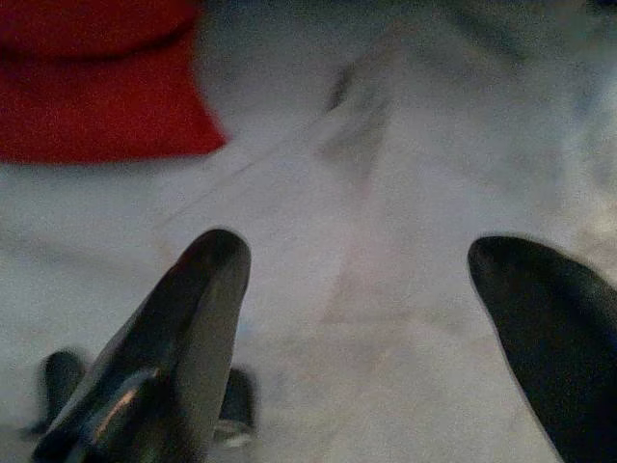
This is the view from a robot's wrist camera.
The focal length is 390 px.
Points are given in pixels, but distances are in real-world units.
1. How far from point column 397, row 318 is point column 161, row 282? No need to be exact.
61 centimeters
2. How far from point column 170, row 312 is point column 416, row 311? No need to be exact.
63 centimeters
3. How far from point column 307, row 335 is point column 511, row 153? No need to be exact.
56 centimeters
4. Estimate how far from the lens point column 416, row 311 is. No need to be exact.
65 centimeters or so.
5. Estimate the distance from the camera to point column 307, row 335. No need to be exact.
About 63 centimeters from the camera.
